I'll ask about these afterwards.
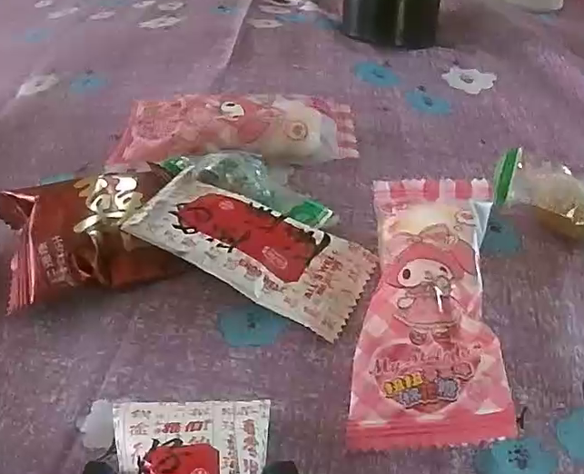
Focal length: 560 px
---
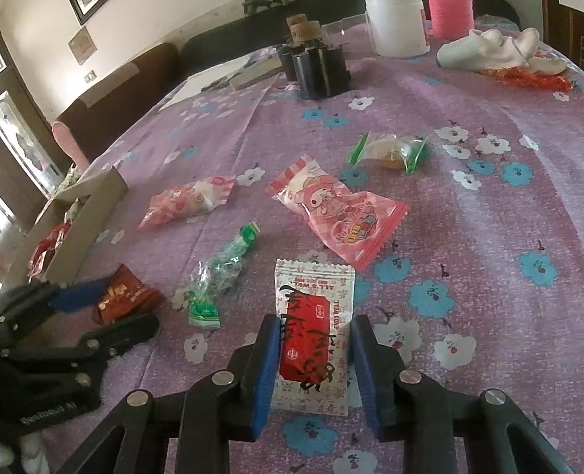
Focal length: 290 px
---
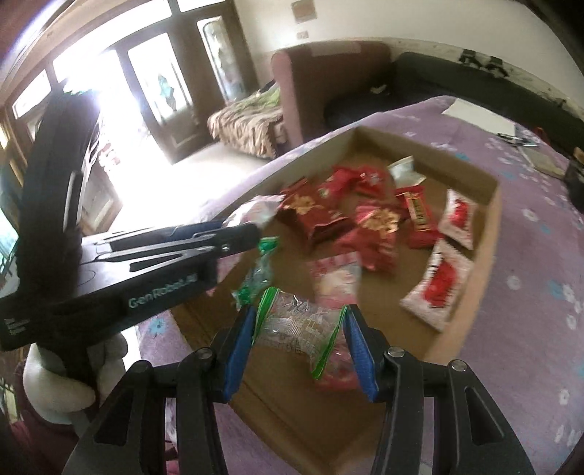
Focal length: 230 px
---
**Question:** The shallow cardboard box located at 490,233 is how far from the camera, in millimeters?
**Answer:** 135

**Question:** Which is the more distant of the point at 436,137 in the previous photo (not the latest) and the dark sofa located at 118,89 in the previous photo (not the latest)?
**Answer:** dark sofa located at 118,89 in the previous photo (not the latest)

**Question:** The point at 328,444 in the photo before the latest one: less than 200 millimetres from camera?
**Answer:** yes

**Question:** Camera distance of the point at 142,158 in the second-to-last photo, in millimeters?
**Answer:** 376

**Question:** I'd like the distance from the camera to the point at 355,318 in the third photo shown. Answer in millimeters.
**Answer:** 102

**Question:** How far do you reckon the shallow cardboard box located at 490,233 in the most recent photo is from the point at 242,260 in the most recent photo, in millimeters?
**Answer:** 220

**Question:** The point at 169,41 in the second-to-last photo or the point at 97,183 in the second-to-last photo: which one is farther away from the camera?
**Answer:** point at 169,41 in the second-to-last photo

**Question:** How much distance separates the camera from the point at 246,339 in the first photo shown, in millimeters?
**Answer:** 155

